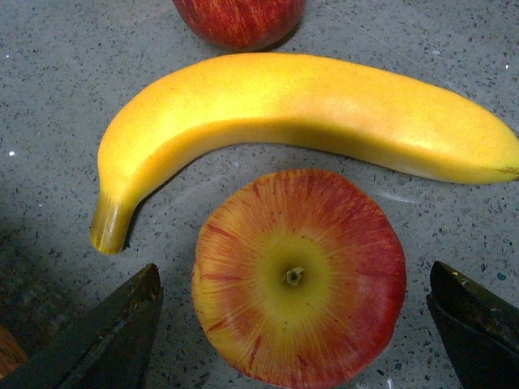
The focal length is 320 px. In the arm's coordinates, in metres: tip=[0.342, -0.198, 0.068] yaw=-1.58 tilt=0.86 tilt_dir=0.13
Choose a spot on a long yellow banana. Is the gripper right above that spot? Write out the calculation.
Long yellow banana: at (308, 109)
Going straight down, the gripper lands at: (287, 267)
Gap right in the image: about 0.008 m
Gap up in the image: about 0.065 m
Image right, in the arm's axes = (cos(yaw), sin(yaw)) = (cos(-1.58), sin(-1.58)) = (-0.009, -1.000)
Image up, in the arm's axes = (-sin(yaw), cos(yaw)) = (1.000, -0.009)
Move = gap right * image right + gap up * image up = 0.008 * (-0.009, -1.000) + 0.065 * (1.000, -0.009) = (0.065, -0.009) m
New position = tip + move = (0.342, -0.198) + (0.065, -0.009) = (0.407, -0.207) m
Distance to move = sqrt(0.065^2 + (-0.009)^2) = 0.066 m
Lined up (within 0.02 m)? 0.066 >= 0.02, so no
